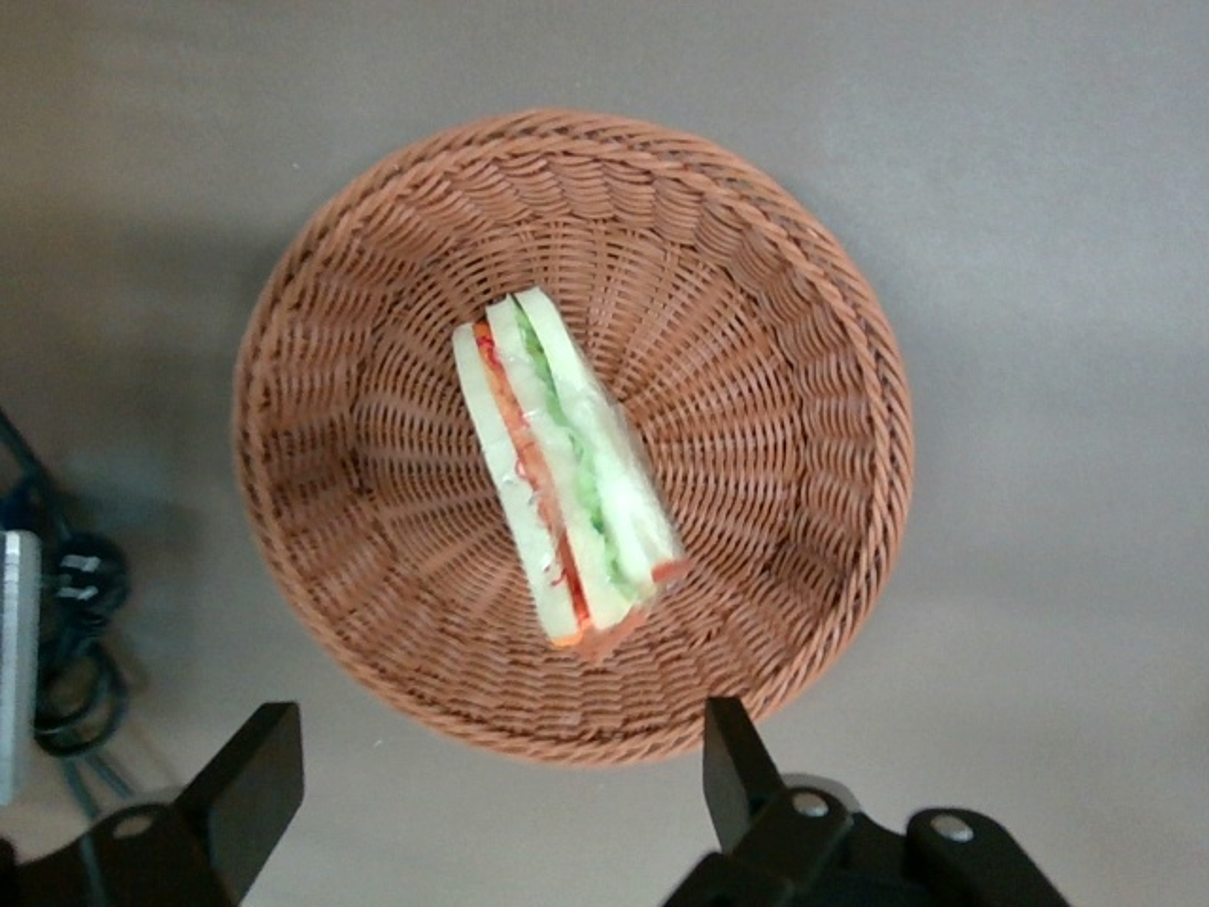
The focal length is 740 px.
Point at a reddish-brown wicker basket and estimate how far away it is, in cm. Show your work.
Position in the image: (794, 378)
Edges: (270, 566), (879, 307)
Apparent size = √((879 − 270)² + (566 − 307)²) = 662 px
Physical size ≈ 29.0 cm
Distance = focal length × physical size / apparent size = 740 × 29.0 / 662 = 32.4 cm
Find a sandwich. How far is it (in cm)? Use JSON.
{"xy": [561, 482], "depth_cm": 27.1}
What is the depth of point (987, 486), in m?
0.358
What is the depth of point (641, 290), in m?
0.328
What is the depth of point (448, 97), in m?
0.322
